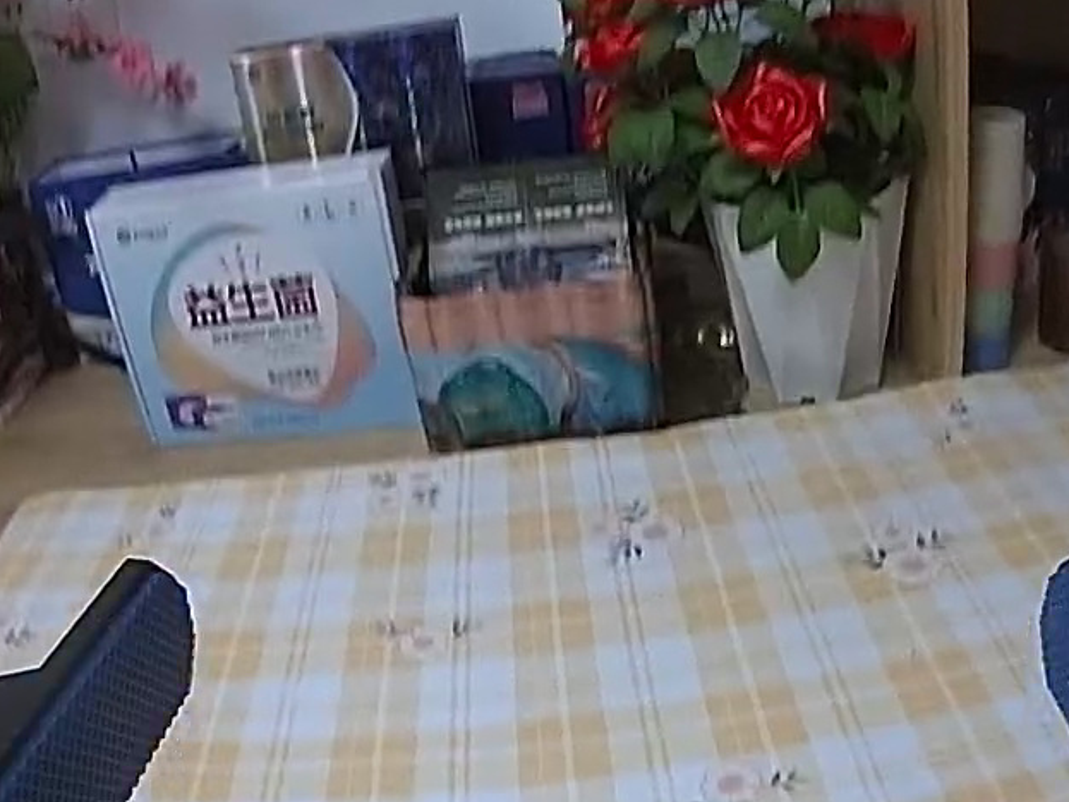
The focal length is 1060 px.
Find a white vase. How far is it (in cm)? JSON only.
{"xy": [810, 337], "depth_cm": 85.5}
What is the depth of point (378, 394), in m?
0.913
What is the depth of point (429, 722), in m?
0.552
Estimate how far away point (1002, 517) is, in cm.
67.3
